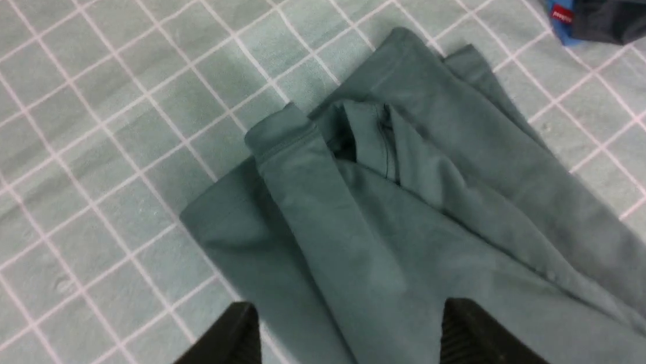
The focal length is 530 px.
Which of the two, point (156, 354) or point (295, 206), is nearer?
point (295, 206)

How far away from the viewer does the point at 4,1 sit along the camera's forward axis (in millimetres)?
413

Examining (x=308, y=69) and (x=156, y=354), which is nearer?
(x=156, y=354)

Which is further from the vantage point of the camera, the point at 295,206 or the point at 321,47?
the point at 321,47

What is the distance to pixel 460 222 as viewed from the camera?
338 mm

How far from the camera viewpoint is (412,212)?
336 mm

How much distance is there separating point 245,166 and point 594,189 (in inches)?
9.52

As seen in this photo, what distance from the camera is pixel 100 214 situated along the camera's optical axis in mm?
371

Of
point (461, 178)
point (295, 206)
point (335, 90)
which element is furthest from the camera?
point (335, 90)

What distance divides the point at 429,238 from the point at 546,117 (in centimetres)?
13.6

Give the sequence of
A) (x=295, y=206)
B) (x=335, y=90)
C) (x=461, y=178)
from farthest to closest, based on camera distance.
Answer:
(x=335, y=90), (x=461, y=178), (x=295, y=206)

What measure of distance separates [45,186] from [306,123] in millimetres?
196

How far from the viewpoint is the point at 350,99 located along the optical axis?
0.385 m

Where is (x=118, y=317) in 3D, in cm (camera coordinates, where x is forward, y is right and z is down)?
(35.4, -13.7, 9.1)

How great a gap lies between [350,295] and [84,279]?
7.40 inches

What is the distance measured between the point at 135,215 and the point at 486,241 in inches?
9.36

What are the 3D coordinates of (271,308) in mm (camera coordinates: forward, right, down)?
(334, -33, 81)

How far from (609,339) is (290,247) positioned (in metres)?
0.199

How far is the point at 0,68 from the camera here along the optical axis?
39.9 cm

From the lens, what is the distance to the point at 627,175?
14.59 inches

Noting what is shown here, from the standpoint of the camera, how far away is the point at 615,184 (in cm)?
36.8

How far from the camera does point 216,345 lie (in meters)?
0.092

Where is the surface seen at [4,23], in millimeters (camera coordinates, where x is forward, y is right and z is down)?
(408, -240, -119)
